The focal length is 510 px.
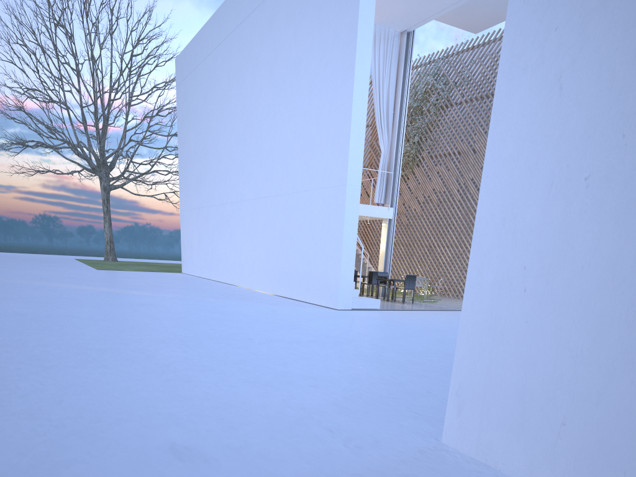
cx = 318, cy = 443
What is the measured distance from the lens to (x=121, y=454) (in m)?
1.62

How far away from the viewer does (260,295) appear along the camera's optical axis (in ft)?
24.9

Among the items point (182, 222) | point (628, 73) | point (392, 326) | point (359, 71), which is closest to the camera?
point (628, 73)

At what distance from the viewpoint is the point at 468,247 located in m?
9.19

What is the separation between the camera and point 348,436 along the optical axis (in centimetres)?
191

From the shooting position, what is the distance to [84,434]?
1.77 m

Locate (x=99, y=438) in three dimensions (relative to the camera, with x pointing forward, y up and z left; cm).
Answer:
(174, 2, 75)

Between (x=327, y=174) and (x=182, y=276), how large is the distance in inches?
240

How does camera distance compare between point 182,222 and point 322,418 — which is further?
point 182,222

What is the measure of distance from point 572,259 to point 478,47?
9.61 metres

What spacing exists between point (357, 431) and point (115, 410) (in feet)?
3.17

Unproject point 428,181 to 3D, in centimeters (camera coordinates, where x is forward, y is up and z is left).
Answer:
(970, 498, -210)

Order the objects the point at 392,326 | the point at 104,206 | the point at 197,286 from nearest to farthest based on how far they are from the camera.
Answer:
the point at 392,326
the point at 197,286
the point at 104,206

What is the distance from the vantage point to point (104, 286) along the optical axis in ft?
25.0

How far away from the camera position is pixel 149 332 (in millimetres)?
3876

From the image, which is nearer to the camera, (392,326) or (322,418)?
(322,418)

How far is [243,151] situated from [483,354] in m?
8.12

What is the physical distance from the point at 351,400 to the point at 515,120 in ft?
4.06

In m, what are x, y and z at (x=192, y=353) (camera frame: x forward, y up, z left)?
(3.21, 0.57, 0.79)

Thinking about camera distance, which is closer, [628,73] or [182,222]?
[628,73]

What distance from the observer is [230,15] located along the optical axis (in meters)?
8.12

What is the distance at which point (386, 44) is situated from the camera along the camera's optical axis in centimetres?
742

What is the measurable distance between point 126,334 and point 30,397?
1.72 meters
